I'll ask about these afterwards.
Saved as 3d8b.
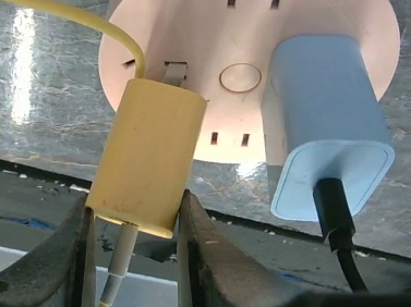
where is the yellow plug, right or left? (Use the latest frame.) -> Left
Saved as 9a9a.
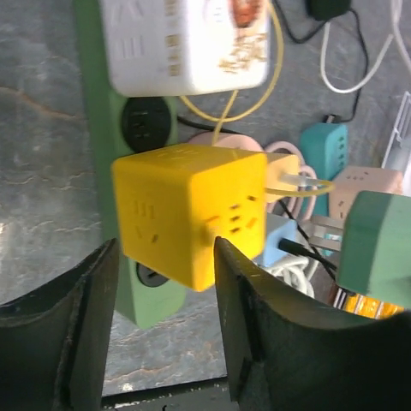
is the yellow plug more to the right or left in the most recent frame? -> Right
